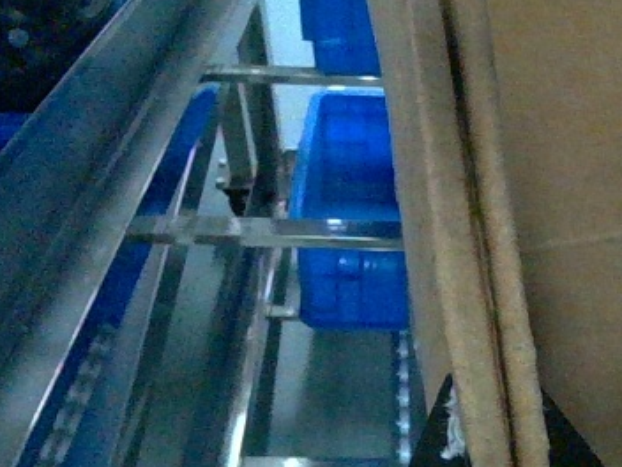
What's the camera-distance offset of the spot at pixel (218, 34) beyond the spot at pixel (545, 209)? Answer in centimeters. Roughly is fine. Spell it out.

Forty-three centimetres

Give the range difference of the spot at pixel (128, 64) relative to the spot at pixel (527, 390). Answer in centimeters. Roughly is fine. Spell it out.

Forty-nine centimetres

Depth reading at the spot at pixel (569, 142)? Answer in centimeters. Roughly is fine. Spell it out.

Twenty-seven centimetres

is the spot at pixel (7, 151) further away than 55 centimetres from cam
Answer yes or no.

No

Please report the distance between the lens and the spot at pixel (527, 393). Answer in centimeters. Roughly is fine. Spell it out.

Seven centimetres

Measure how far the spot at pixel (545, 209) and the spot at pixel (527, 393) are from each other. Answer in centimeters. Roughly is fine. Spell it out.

Twenty centimetres

